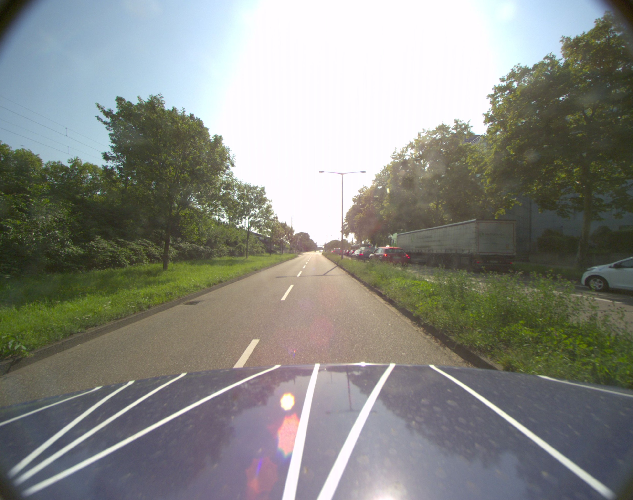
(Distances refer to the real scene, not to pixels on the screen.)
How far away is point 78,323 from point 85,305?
1721 mm

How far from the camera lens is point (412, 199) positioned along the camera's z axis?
28.2 metres

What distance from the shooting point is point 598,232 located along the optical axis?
2138 centimetres

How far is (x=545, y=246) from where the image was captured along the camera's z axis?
23.6 meters

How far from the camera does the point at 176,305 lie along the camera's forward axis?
660cm

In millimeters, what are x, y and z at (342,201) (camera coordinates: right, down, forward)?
(2837, -5696, 24971)

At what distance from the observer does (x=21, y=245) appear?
8629 millimetres

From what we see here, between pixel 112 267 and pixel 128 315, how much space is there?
949cm

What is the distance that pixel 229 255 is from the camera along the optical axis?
1118 inches

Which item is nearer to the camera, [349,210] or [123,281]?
[123,281]

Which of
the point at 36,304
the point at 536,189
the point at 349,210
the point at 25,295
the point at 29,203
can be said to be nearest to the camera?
the point at 36,304

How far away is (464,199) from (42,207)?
2844 cm

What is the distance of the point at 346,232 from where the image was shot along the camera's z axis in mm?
74941

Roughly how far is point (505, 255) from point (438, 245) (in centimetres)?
482

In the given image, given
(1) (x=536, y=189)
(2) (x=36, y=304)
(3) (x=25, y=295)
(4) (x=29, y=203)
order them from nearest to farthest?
(2) (x=36, y=304), (3) (x=25, y=295), (4) (x=29, y=203), (1) (x=536, y=189)

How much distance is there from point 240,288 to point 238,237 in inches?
1017

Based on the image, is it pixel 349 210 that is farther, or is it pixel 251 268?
pixel 349 210

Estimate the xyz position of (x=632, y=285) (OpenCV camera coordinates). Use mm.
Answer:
(10299, 1081, 7263)

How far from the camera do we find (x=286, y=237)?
55.1 meters

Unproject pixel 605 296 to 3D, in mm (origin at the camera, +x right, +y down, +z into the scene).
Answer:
(10199, 1563, 7875)

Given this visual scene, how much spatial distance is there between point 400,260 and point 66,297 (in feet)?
47.0

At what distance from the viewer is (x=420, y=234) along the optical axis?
854 inches
